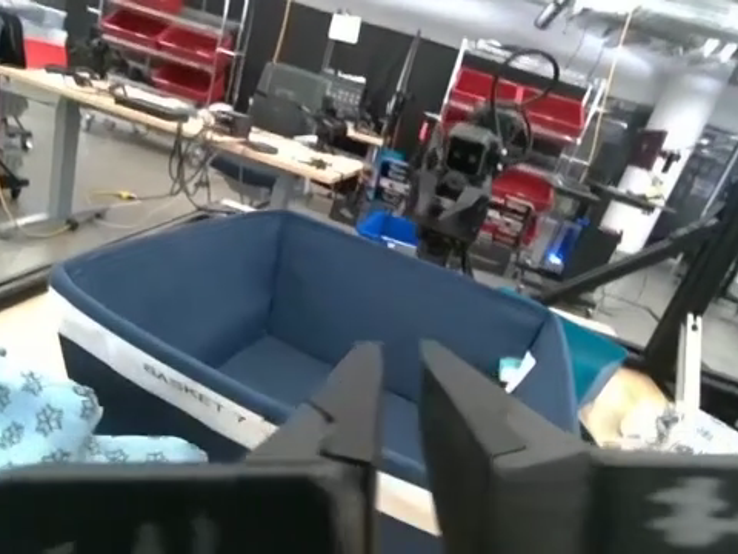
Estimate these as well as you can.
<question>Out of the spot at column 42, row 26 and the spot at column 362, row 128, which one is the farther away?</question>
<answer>The spot at column 362, row 128 lies farther out.</answer>
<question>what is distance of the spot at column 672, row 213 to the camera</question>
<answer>Depth: 12.2 ft.</answer>
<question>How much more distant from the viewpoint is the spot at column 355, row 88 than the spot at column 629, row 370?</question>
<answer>The spot at column 355, row 88 is 9.8 ft farther back.</answer>
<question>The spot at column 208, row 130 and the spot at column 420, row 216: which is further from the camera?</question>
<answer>That would be the spot at column 208, row 130.</answer>
